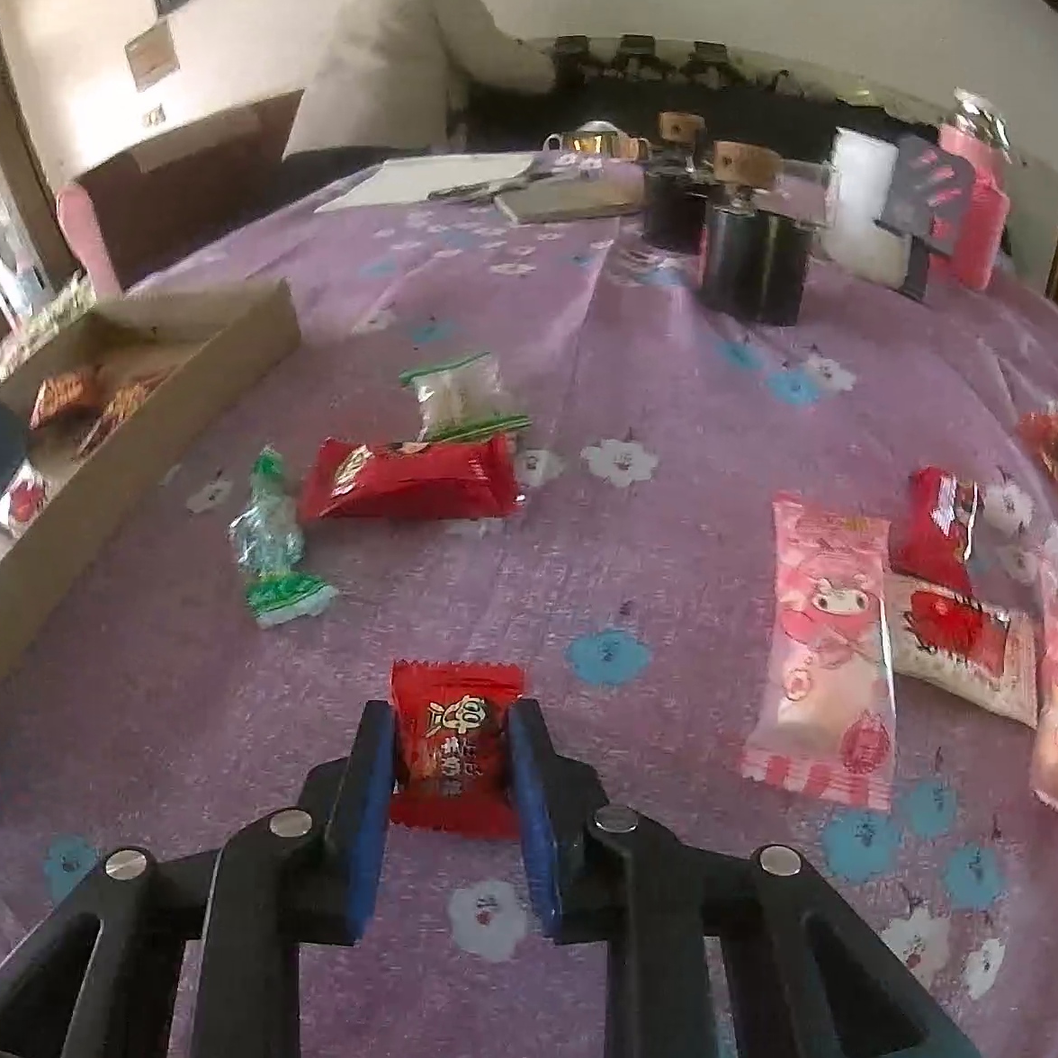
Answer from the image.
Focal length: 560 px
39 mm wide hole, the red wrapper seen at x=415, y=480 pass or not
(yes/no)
yes
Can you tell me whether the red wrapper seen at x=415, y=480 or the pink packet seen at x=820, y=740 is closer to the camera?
pink packet
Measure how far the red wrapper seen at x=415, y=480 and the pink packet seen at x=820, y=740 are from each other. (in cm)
13.0
